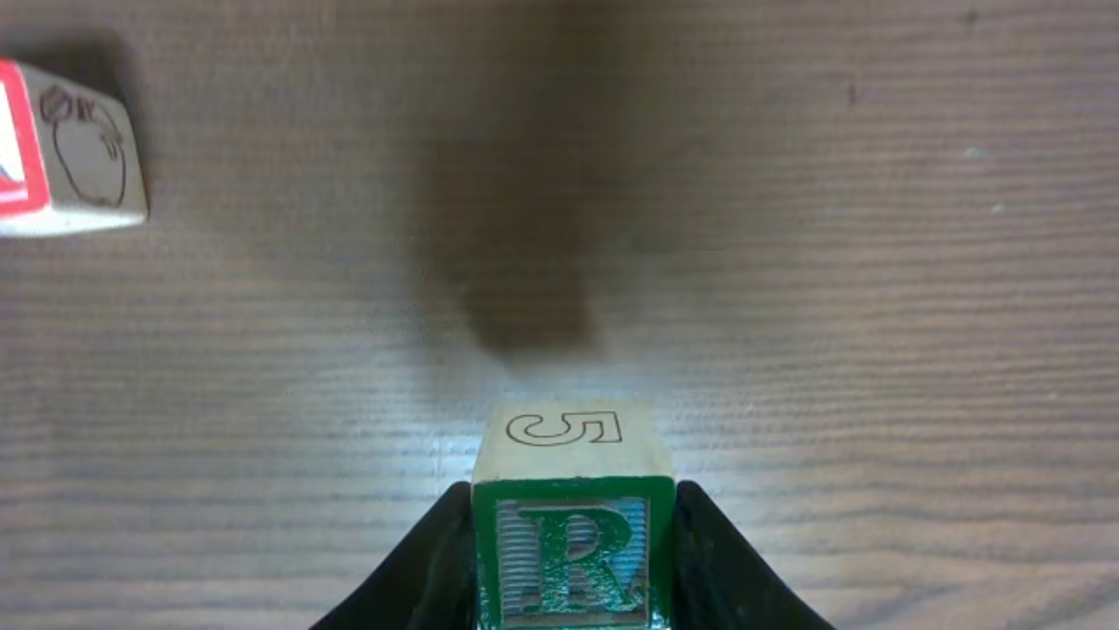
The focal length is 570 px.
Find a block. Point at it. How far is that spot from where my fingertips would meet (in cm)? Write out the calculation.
Where the fingertips would meet: at (557, 517), depth ≈ 9.5 cm
Block: at (572, 499), depth ≈ 8.3 cm
Forward = object depth - fingertip depth = 8.3 - 9.5 = -1.2 cm
Right of the fingertips ≈ 0.2 cm
Down from the fingertips ≈ -0.7 cm
Straight-line distance = √(forward² + right² + down²) = √((-1.2)² + 0.2² + (-0.7)²) = 1.4 cm
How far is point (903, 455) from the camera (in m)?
0.16
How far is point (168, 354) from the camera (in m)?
0.15
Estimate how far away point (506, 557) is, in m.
0.09
